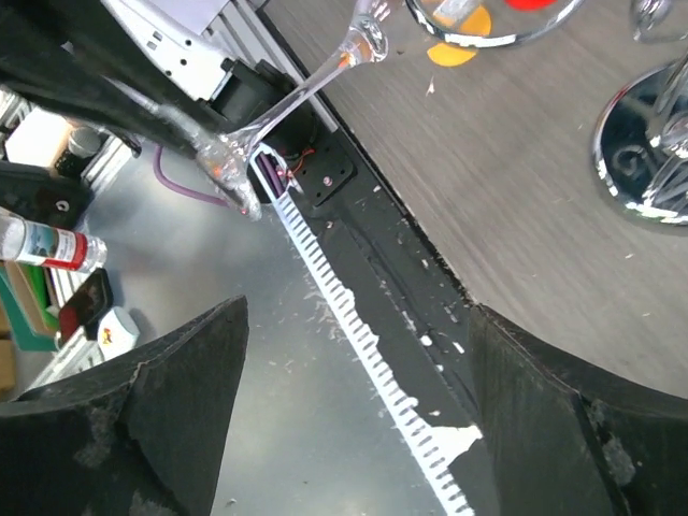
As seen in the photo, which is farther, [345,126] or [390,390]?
[345,126]

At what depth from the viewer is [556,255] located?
0.410 meters

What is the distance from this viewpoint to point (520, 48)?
463 mm

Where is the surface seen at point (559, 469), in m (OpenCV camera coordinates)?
(0.037, 0.036, 0.078)

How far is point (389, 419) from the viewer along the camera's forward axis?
1.521 feet

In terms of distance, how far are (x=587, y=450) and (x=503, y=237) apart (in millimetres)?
391

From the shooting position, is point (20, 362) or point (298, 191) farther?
point (20, 362)

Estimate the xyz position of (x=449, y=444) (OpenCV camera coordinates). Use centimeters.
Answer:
(9.9, 17.4, 42.9)

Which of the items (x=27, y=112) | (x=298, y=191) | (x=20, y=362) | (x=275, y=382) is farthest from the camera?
(x=20, y=362)

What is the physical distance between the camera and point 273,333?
0.565 metres

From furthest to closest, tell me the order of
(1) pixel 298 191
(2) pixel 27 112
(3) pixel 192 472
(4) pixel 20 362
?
(4) pixel 20 362 → (2) pixel 27 112 → (1) pixel 298 191 → (3) pixel 192 472

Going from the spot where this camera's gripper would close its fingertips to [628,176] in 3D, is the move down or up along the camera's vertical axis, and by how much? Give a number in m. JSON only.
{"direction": "up", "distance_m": 0.085}

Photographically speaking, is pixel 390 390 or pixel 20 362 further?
pixel 20 362

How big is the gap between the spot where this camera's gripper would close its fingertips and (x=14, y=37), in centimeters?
14.9

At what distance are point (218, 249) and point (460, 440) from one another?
39.9 centimetres

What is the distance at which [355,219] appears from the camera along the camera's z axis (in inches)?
20.98

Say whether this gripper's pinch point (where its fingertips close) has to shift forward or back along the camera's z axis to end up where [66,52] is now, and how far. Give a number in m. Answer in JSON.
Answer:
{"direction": "forward", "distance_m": 0.028}

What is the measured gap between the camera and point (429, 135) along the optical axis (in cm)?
50.2

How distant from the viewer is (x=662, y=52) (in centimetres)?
39.2

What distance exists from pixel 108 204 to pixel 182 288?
26.7cm

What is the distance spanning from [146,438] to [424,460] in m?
0.407

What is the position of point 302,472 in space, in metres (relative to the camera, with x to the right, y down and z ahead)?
(-0.045, 0.234, 0.507)

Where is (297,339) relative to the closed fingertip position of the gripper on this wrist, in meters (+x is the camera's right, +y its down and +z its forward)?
(-0.057, 0.077, 0.395)

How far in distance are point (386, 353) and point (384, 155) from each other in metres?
0.221

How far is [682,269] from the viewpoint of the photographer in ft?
1.170

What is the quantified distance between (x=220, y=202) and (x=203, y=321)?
22.18 inches

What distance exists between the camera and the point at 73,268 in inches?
29.44
